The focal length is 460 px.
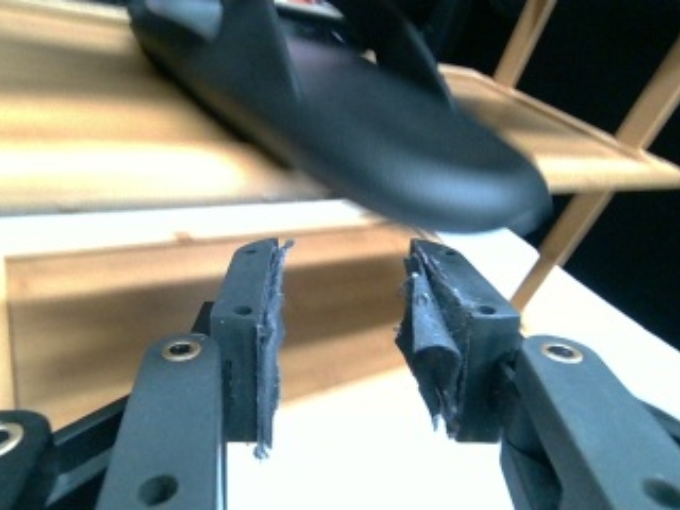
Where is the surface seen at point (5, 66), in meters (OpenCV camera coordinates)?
(-0.137, -0.077, 0.178)

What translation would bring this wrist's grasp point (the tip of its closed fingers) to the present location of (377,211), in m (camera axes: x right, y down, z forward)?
(0.010, -0.020, 0.024)

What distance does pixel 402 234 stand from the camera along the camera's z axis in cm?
55.5

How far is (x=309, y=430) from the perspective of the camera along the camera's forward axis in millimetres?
304

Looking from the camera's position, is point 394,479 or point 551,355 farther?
point 394,479

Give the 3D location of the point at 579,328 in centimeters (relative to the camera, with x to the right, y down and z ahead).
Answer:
(25.5, 7.9, 51.2)

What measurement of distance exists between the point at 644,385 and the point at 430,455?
27.1cm

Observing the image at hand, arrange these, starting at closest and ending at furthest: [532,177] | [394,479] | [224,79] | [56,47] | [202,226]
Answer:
[532,177]
[224,79]
[56,47]
[394,479]
[202,226]

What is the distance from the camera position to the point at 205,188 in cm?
14.7

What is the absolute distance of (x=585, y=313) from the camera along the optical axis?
0.541 metres

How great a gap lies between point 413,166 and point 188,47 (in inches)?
4.95

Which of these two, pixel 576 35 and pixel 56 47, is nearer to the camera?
pixel 56 47

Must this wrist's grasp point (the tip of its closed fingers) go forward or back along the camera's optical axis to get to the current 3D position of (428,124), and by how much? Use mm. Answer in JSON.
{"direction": "forward", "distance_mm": 54}

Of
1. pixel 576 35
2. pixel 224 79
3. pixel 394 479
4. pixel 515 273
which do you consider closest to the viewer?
pixel 224 79

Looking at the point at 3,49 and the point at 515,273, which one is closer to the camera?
the point at 3,49

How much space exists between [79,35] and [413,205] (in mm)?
226

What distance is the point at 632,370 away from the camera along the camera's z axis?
1.560ft

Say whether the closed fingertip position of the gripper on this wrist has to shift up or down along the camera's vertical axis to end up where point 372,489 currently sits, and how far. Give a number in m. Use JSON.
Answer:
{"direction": "down", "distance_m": 0.138}

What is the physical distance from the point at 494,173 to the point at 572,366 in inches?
3.12

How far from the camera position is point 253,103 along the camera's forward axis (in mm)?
162

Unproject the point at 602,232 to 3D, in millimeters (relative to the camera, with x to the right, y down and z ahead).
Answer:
(609, -52, 1119)

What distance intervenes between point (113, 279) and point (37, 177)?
0.848 feet

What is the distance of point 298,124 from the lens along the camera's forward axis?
0.485ft

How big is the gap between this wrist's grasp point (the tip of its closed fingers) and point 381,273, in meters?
0.365

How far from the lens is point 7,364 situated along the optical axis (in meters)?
0.265

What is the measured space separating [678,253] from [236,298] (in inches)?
46.50

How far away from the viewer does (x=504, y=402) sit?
7.8 centimetres
